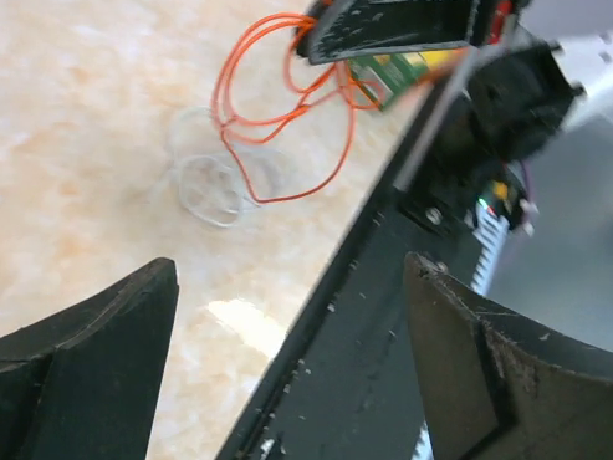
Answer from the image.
The surface at <180, 31> vs the surface at <524, 335>: how much deeper into the scene is the first? Answer in a sentence.
Answer: The range offset of the surface at <180, 31> beyond the surface at <524, 335> is 0.384 m.
Work out how far the surface at <67, 69> is from the surface at <35, 195>. Answer in a sentence.
Answer: The Euclidean distance from the surface at <67, 69> to the surface at <35, 195> measures 0.126 m.
Work out how far the surface at <35, 195> is from the camera's viewpoint. Tell me briefly.
Answer: The scene depth at the surface at <35, 195> is 0.359 m.
What distance separates the surface at <381, 225> from the camera? Answer in a sentence.
Answer: The distance from the camera to the surface at <381, 225> is 0.470 m.
Please tell me the depth of the surface at <67, 69> as seen from the camera. Answer in a sentence.
Answer: The range from the camera to the surface at <67, 69> is 0.409 m.
